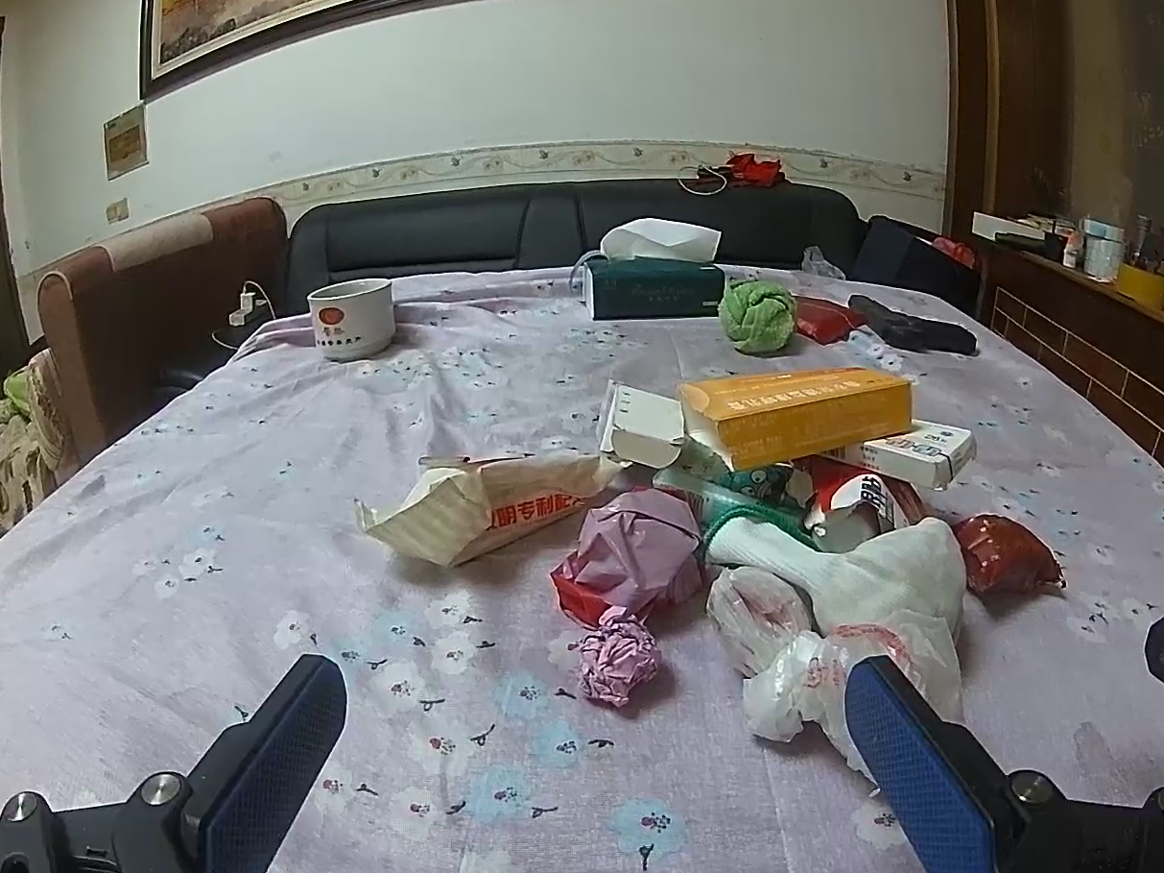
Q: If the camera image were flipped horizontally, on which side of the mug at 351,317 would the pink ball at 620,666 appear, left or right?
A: left
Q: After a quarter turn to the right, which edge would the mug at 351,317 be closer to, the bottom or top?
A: top
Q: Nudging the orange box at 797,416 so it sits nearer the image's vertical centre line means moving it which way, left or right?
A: left
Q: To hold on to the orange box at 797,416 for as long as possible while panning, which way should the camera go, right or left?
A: right
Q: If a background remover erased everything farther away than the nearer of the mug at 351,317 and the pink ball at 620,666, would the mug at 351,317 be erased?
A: yes
